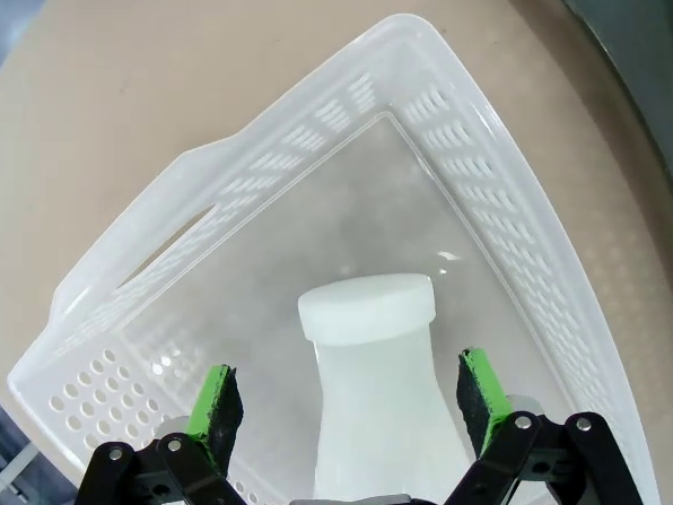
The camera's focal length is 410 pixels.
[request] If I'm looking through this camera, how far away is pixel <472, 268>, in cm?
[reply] 18.3
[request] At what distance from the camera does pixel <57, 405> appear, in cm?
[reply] 14.7
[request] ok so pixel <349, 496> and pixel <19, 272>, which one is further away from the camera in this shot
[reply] pixel <19, 272>
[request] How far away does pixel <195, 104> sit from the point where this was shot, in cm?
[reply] 17.2
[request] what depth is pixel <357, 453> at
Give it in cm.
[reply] 14.3
